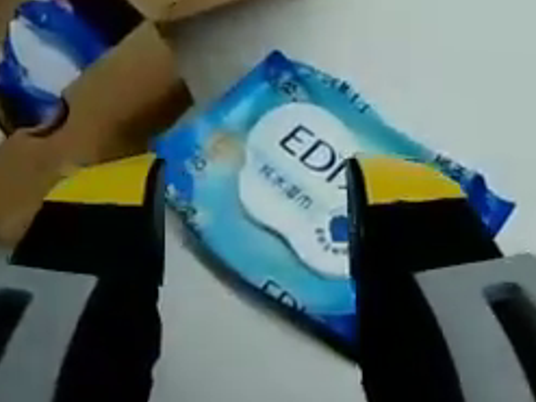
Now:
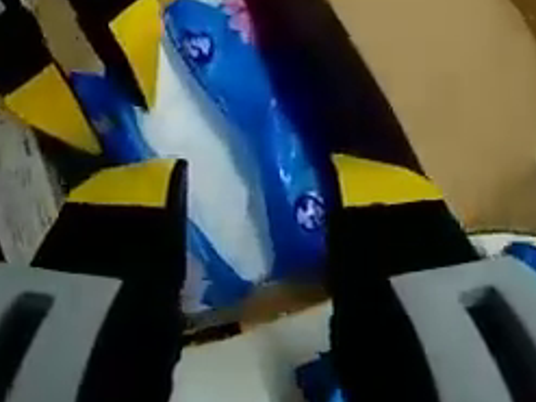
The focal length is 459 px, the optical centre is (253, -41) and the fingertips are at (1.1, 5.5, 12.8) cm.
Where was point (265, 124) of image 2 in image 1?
[86, 42]
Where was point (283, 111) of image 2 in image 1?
[93, 34]
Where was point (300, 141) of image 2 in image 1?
[102, 43]
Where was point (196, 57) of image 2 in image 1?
[40, 21]
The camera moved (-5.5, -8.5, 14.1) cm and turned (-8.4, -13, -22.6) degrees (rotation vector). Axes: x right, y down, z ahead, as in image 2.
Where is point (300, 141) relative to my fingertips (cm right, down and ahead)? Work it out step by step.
Same point in image 1: (102, 43)
Lens distortion: significant, but it mostly cancels in the depth
With the camera's turn undone = (102, 43) rotated by (8.4, 13, 22.6) degrees = (203, -67)
Parallax in y = -67 - 141 = -208 px
Pixels from centre = -67 - (-41) = -26 px
Depth = (focal length * move down - pixels from centre * move ahead) / parallax = (459 * (-8.5) - (-26) * 14.1) / (-208) = (-3901.5 - (-366.6)) / (-208) = -3534.9 / (-208) = 17.0 cm
Right of the camera ~ 1.8 cm
Down from the camera ~ 7.1 cm
From the fingertips = (right, down, depth) - fingertips = (1.8, 7.1, 17.0) - (1.1, 5.5, 12.8) = (0.7, 1.6, 4.2) cm
Would the fingertips close on that exact spot? no
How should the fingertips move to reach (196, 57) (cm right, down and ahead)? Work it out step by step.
Same point in image 1: (40, 21)
Lens distortion: significant, but it mostly cancels in the depth
With the camera's turn undone = (40, 21) rotated by (8.4, 13, 22.6) degrees = (160, -108)
Parallax in y = -108 - 57 = -165 px
Pixels from centre = -108 - (-41) = -67 px
Depth = (focal length * move down - pixels from centre * move ahead) / parallax = (459 * (-8.5) - (-67) * 14.1) / (-165) = (-3901.5 - (-944.7)) / (-165) = -2956.8 / (-165) = 17.9 cm
Right of the camera = (x - centre x) * depth / focal length = (196 - 253) * 17.9 / 459 = -2.2 cm
Down from the camera = (y - centre y) * depth / focal length = (57 - (-41)) * 17.9 / 459 = 3.8 cm
From the fingertips = (right, down, depth) - fingertips = (-2.2, 3.8, 17.9) - (1.1, 5.5, 12.8) = (-3.3, -1.7, 5.1) cm
Would the fingertips close on that exact spot? no
